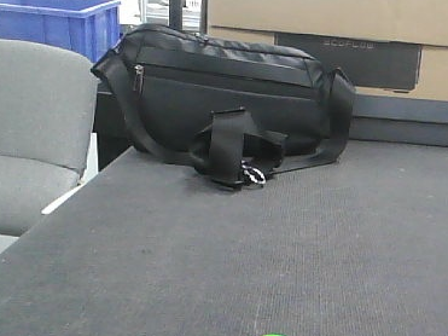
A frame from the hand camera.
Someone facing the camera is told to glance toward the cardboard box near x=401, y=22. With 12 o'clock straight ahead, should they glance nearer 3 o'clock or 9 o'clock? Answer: 9 o'clock
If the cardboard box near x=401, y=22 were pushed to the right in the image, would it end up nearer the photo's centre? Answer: no
